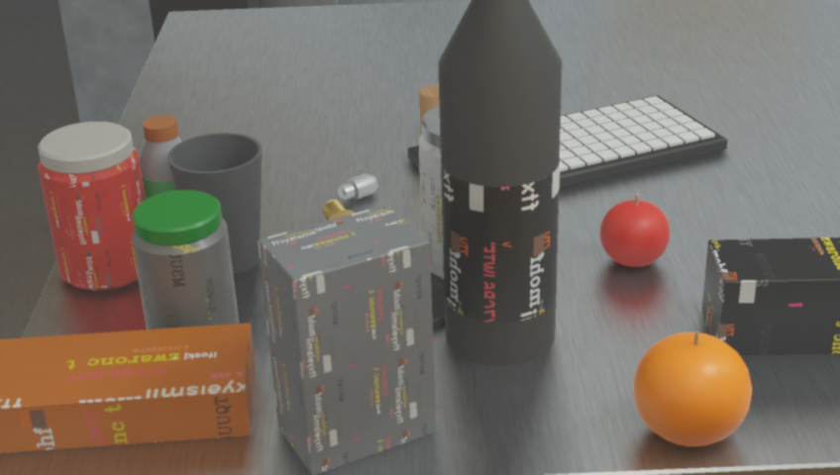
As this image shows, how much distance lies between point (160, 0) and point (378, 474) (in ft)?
5.494

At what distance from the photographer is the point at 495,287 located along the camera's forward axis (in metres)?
0.932

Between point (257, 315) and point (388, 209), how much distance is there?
228 millimetres

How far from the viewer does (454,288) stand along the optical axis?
0.954 meters

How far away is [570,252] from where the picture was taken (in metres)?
1.114

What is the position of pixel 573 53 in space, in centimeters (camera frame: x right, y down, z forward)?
(18.8, -22.6, 153.8)

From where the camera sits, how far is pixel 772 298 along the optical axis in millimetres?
941

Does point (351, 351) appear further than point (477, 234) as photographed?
No

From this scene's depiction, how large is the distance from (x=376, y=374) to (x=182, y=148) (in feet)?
1.136

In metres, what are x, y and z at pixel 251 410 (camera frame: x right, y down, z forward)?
(-0.124, 0.127, 0.917)

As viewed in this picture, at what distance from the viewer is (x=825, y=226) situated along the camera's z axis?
1.142 metres

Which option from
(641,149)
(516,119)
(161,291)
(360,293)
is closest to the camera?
(360,293)

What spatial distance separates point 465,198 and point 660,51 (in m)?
0.710

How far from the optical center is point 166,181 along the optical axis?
110.7 centimetres

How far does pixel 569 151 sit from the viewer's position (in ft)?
4.121

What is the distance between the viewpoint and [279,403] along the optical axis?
2.909 feet

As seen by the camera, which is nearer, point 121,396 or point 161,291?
point 121,396
